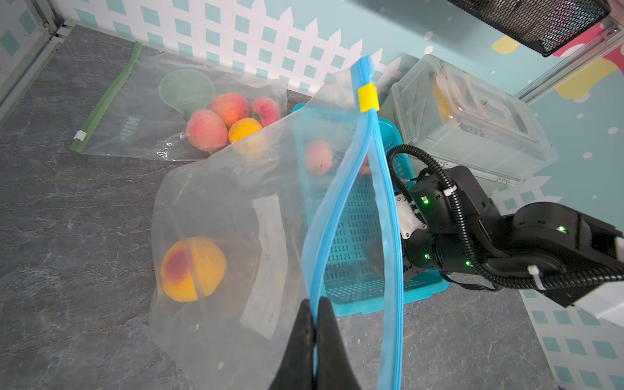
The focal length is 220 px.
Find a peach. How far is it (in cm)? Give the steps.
Pixel: (230, 104)
Edge pixels: (220, 95), (241, 118)
Span in the image = √((241 − 220)² + (118 − 95)²) = 31 px
True span ≈ 6.3 cm
Distance from the camera = focal length × true span / span in the image = 220 × 6.3 / 31 = 44.7 cm
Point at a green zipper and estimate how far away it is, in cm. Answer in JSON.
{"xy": [113, 90], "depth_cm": 40.0}
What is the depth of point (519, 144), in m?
0.523
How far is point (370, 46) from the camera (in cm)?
55.1
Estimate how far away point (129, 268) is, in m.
0.307
